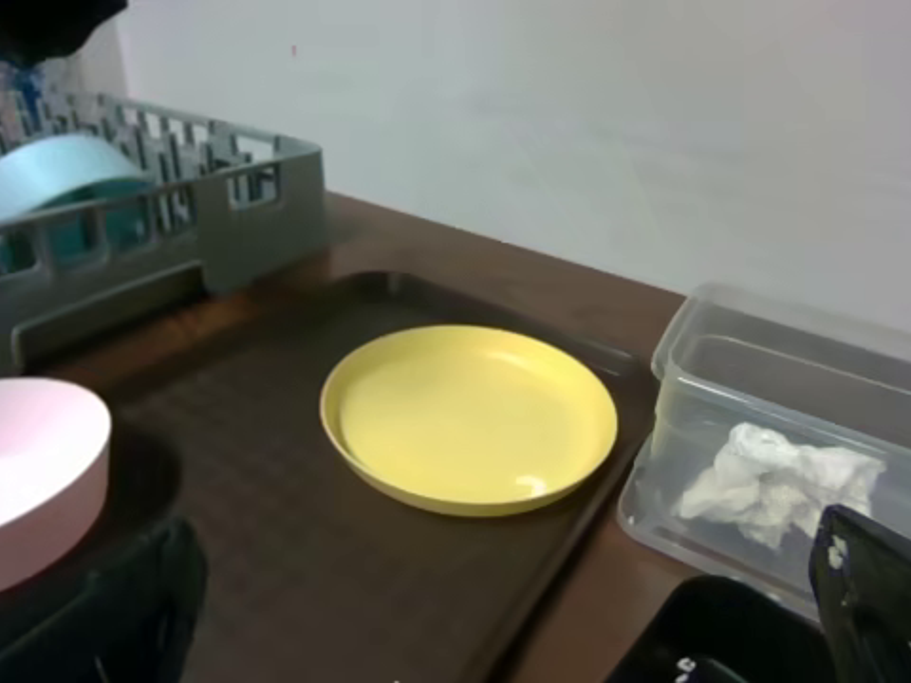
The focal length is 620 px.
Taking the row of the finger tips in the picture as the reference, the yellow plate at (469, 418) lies above it.
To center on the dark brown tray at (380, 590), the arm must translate left.
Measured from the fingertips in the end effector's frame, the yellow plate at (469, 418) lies 0.018 metres to the left, 0.141 metres down and 0.270 metres forward.
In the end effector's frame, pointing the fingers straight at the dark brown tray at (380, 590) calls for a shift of 0.054 metres to the left and 0.154 metres down.
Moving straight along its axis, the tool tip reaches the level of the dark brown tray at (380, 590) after 0.139 metres.
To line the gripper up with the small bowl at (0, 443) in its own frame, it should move 0.259 metres to the left and 0.110 metres down.
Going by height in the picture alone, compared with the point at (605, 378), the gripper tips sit lower.
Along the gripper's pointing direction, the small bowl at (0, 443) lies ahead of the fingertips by 0.192 metres.
